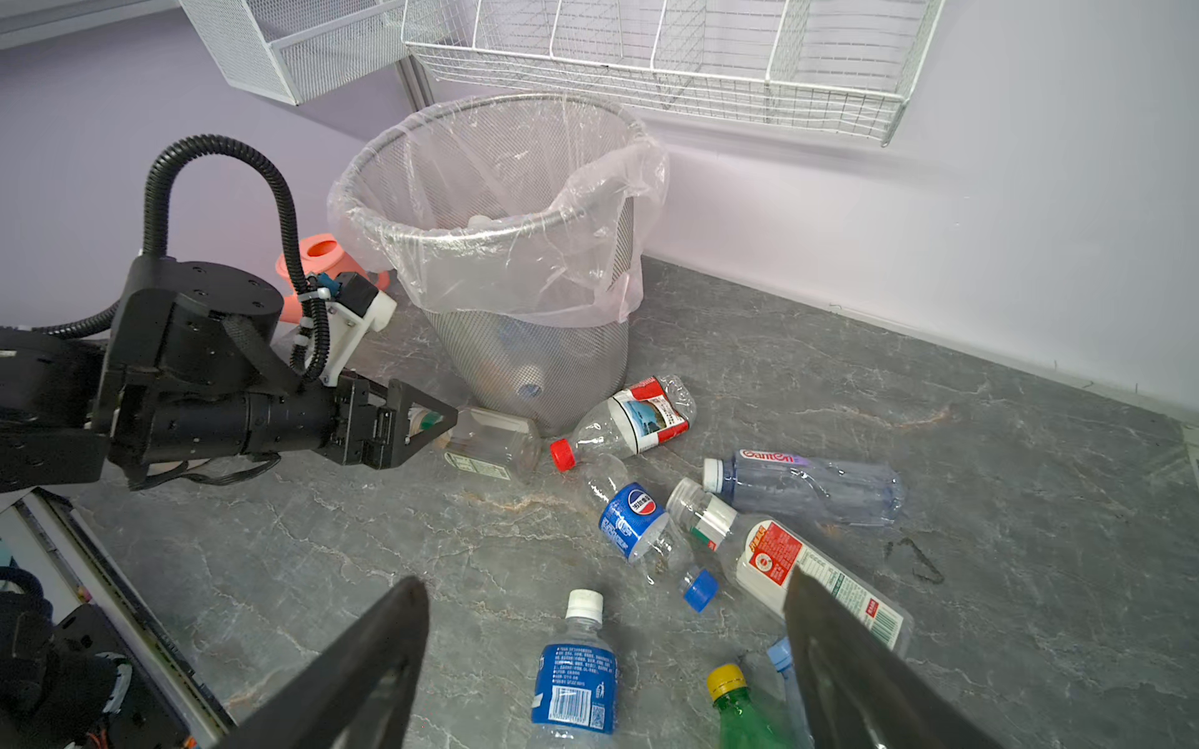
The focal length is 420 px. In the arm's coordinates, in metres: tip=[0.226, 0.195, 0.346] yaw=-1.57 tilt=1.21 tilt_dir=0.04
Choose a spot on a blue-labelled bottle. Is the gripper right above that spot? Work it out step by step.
Blue-labelled bottle: pixel (639, 526)
Going straight down, the gripper lands at: (637, 727)
Error right in the image ≈ 0.011 m
Error up in the image ≈ 0.129 m
Image right, in the arm's axes = (cos(yaw), sin(yaw)) = (cos(-1.57), sin(-1.57)) = (0.001, -1.000)
Image up, in the arm's axes = (-sin(yaw), cos(yaw)) = (1.000, 0.001)
Move = error right * image right + error up * image up = 0.011 * (0.001, -1.000) + 0.129 * (1.000, 0.001) = (0.129, -0.011) m
Target = tip + move = (0.226, 0.195) + (0.129, -0.011) = (0.355, 0.184) m
Distance to move = sqrt(0.129^2 + (-0.011)^2) = 0.129 m
Lined up (within 0.02 m)? 0.129 >= 0.02, so no
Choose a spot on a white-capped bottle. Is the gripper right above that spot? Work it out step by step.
White-capped bottle: pixel (576, 666)
Going straight down, the gripper lands at: (637, 727)
Error right in the image ≈ -0.042 m
Error up in the image ≈ 0.030 m
Image right, in the arm's axes = (cos(yaw), sin(yaw)) = (cos(-1.57), sin(-1.57)) = (0.001, -1.000)
Image up, in the arm's axes = (-sin(yaw), cos(yaw)) = (1.000, 0.001)
Move = error right * image right + error up * image up = -0.042 * (0.001, -1.000) + 0.030 * (1.000, 0.001) = (0.030, 0.042) m
Target = tip + move = (0.226, 0.195) + (0.030, 0.042) = (0.256, 0.237) m
Distance to move = sqrt(0.030^2 + 0.042^2) = 0.052 m
Lined up (within 0.02 m)? 0.052 >= 0.02, so no
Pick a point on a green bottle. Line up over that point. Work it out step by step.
Green bottle: pixel (743, 721)
Going straight down, the gripper lands at: (637, 727)
Error right in the image ≈ 0.080 m
Error up in the image ≈ 0.001 m
Image right, in the arm's axes = (cos(yaw), sin(yaw)) = (cos(-1.57), sin(-1.57)) = (0.001, -1.000)
Image up, in the arm's axes = (-sin(yaw), cos(yaw)) = (1.000, 0.001)
Move = error right * image right + error up * image up = 0.080 * (0.001, -1.000) + 0.001 * (1.000, 0.001) = (0.001, -0.080) m
Target = tip + move = (0.226, 0.195) + (0.001, -0.080) = (0.227, 0.115) m
Distance to move = sqrt(0.001^2 + (-0.080)^2) = 0.080 m
Lined up already (within 0.02 m)? 0.080 >= 0.02, so no
